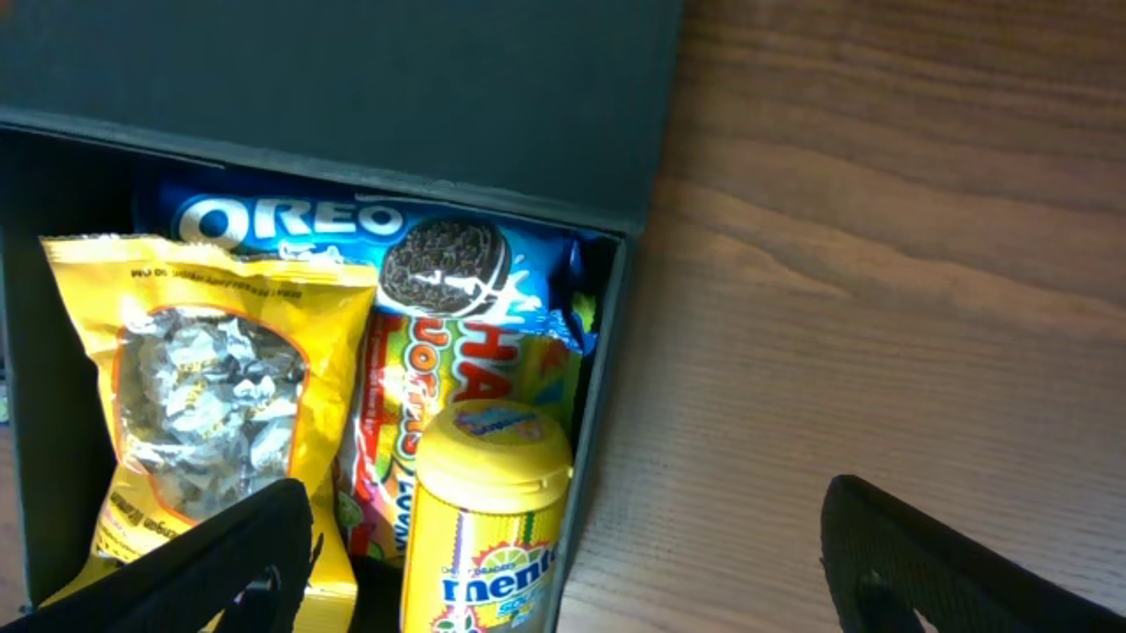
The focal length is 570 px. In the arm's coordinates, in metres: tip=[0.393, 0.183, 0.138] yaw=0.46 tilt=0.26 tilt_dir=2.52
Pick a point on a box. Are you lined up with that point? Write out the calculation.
Box: pixel (482, 102)
Where the gripper would land: (588, 392)
Error right in the image ~ -0.031 m
Error up in the image ~ 0.079 m
Image right, in the arm's axes = (cos(yaw), sin(yaw)) = (cos(0.46), sin(0.46)) = (0.896, 0.444)
Image up, in the arm's axes = (-sin(yaw), cos(yaw)) = (-0.444, 0.896)
Move = error right * image right + error up * image up = -0.031 * (0.896, 0.444) + 0.079 * (-0.444, 0.896) = (-0.063, 0.057) m
Target = tip + move = (0.393, 0.183) + (-0.063, 0.057) = (0.330, 0.240) m
Length of the move = sqrt((-0.063)**2 + 0.057**2) = 0.085 m
Lined up (within 0.02 m)? 0.085 >= 0.02, so no
